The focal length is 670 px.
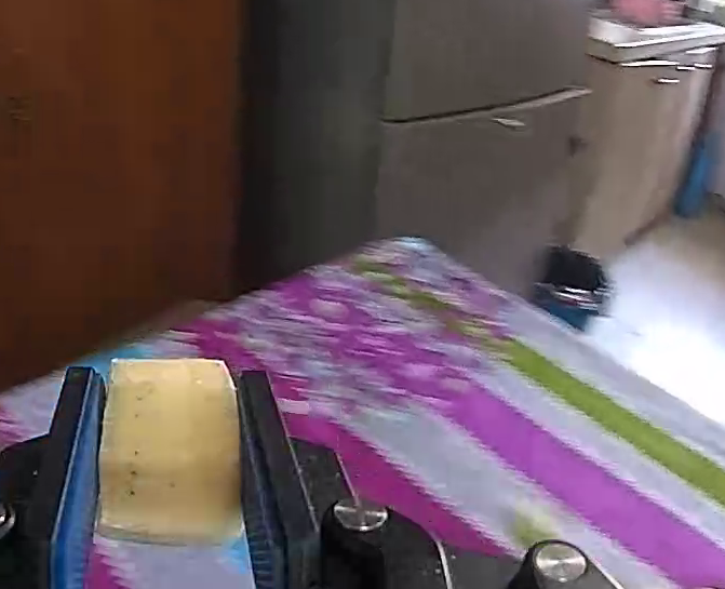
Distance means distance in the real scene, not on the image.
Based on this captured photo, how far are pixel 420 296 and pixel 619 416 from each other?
0.730 ft

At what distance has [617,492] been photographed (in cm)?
45.8

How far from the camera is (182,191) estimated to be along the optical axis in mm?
1017

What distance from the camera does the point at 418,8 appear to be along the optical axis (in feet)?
2.74

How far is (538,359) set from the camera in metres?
0.58

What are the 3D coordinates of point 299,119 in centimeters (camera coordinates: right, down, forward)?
(-9.4, -27.4, 101.6)

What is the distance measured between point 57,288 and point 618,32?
160.2 cm

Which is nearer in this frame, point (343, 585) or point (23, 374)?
point (343, 585)

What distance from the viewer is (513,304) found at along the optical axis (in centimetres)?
64.8

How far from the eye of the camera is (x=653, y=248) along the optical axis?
2333mm

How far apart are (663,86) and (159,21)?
1.59 metres

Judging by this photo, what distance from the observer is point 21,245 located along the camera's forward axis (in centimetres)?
85.2

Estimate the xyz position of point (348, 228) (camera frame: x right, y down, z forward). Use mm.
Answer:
(-21, -101, 1029)

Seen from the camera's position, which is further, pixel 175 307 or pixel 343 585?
pixel 175 307

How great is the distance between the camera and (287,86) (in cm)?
100.6

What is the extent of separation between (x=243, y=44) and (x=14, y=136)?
426 mm

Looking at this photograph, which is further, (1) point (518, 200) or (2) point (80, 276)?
(1) point (518, 200)

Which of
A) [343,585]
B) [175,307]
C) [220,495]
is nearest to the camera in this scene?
[343,585]

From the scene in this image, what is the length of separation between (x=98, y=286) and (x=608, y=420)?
0.79 meters

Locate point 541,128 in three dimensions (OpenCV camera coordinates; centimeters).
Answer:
(34.5, -29.2, 117.9)

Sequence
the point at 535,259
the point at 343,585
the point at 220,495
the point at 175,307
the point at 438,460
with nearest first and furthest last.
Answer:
the point at 343,585, the point at 220,495, the point at 438,460, the point at 175,307, the point at 535,259

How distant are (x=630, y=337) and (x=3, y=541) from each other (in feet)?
6.42

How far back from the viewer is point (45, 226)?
2.843 feet
